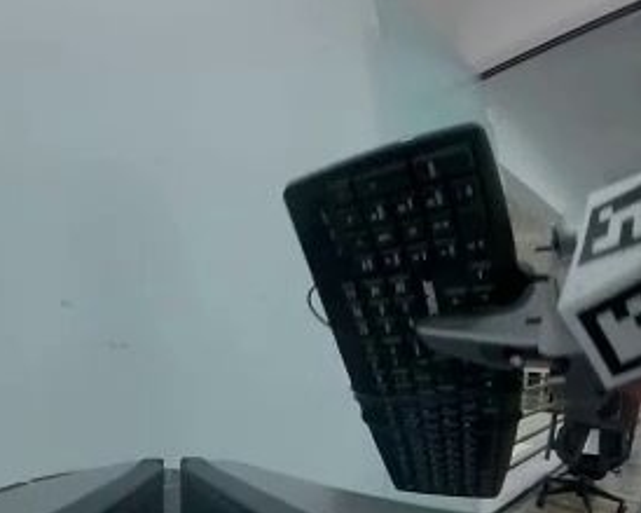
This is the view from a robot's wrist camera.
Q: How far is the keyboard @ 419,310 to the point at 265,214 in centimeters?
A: about 67.1 cm
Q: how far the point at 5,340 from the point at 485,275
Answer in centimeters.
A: about 75.2 cm
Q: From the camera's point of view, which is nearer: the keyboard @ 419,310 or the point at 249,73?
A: the keyboard @ 419,310
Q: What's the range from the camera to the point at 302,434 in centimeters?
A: about 88.3 cm
